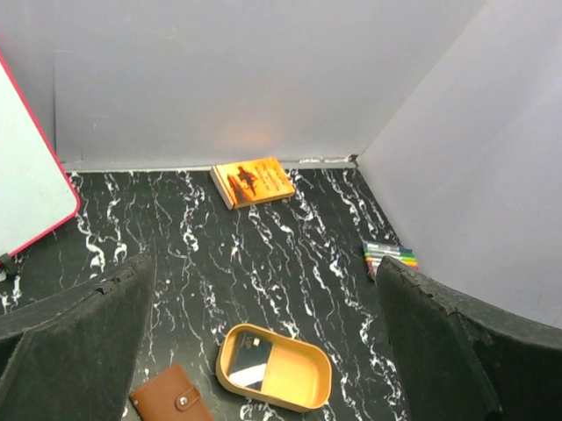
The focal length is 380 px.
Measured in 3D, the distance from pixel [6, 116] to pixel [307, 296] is 58.9 centimeters.
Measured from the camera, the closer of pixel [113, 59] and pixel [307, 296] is pixel [113, 59].
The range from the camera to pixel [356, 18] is 72.1 centimeters.
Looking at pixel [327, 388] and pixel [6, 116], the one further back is pixel [327, 388].
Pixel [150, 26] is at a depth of 58.3 centimeters.
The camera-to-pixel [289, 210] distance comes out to 88.1 centimeters.
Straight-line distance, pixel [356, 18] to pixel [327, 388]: 66.7 centimeters.
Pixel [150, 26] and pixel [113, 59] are 8.0 centimeters apart.
